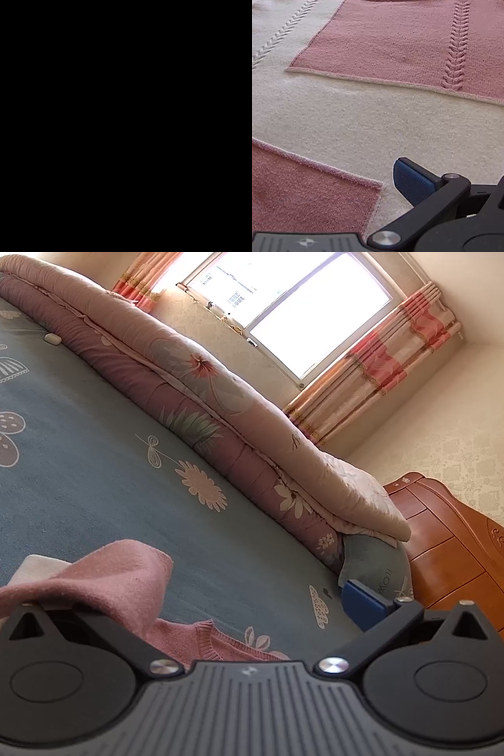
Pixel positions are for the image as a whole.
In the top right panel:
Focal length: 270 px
how far away is the spot at pixel (443, 148) from the camera in this shot
Answer:
about 21.4 cm
How much distance separates the camera from the spot at pixel (445, 209)?
Answer:
about 7.8 cm
Distance between the spot at pixel (310, 140) and the spot at pixel (275, 156) please
Answer:
about 3.1 cm
Verify: the spot at pixel (468, 19) has smaller depth from the camera than the spot at pixel (455, 81). Write 1 for yes and 0 for no.
Answer:
0
From this vantage point, how far off is the spot at pixel (310, 140)?
Answer:
about 22.3 cm
How far does the camera sit from the spot at pixel (393, 74)?
Answer:
about 26.9 cm
what is distance of the spot at pixel (275, 156) to the camera
Answer:
about 21.3 cm
What distance is there between the spot at pixel (468, 19) and the spot at pixel (393, 74)?
Answer:
about 15.2 cm
